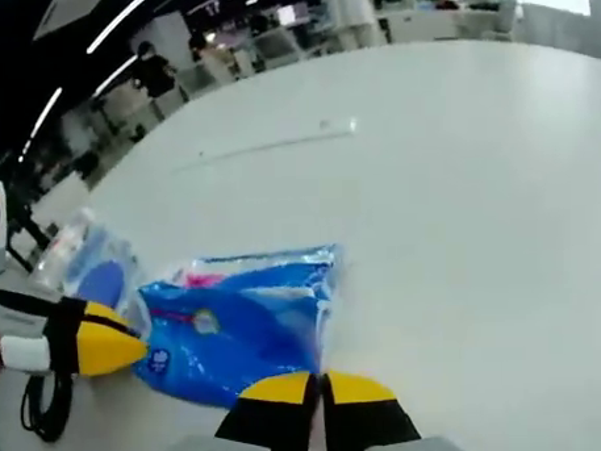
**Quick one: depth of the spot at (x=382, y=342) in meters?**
about 0.126 metres

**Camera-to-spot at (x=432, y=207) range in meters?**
about 0.179 metres

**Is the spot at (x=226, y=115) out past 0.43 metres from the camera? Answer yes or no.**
yes

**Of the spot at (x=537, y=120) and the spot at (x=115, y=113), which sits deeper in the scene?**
the spot at (x=115, y=113)

